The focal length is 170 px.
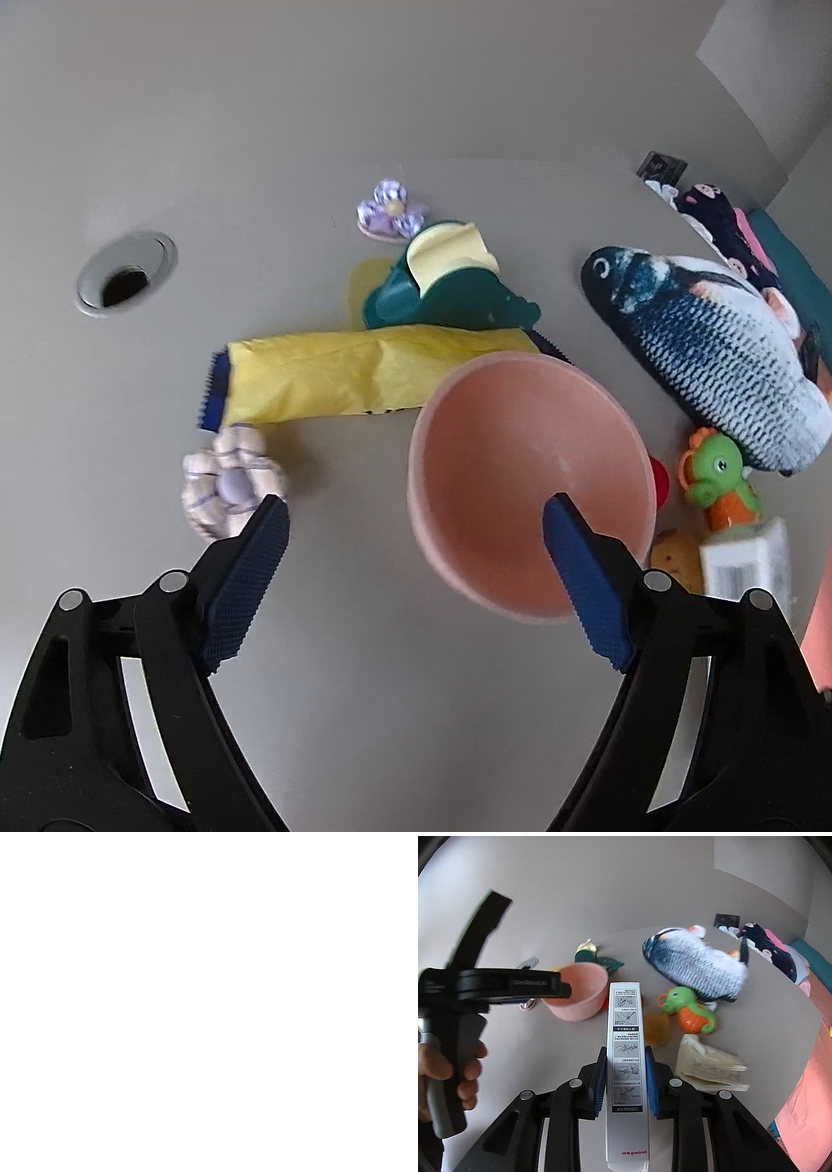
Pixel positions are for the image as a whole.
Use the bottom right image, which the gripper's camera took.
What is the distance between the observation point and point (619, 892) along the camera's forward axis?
1.128ft

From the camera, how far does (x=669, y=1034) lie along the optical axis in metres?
0.176

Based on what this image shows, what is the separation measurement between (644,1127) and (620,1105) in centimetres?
2.1

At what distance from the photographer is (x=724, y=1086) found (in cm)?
11.7

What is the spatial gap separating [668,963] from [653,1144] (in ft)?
0.735

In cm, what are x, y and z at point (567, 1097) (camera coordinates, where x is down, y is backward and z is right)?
(4.3, -6.4, -2.7)

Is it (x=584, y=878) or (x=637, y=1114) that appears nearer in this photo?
(x=637, y=1114)

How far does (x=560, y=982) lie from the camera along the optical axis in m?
0.135

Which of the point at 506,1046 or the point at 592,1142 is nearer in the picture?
the point at 592,1142

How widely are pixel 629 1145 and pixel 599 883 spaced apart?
444 mm

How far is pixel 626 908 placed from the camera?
0.380 m

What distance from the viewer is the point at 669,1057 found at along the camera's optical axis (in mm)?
170

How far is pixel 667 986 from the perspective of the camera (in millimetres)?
252

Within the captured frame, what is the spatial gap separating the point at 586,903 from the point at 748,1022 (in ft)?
1.339

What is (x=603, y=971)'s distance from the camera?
8.19 inches

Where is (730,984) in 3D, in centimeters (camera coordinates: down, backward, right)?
(-2.3, -16.1, 12.0)

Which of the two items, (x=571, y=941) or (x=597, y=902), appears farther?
(x=571, y=941)
